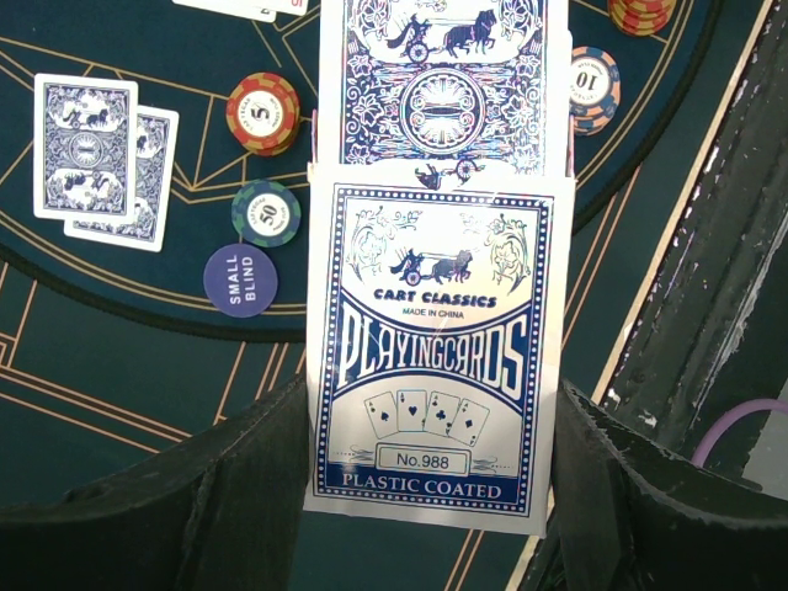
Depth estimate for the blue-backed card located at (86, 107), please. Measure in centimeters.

Roughly 32.4 centimeters.

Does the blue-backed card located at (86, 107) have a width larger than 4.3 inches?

no

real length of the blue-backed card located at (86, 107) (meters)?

Probably 0.087 meters.

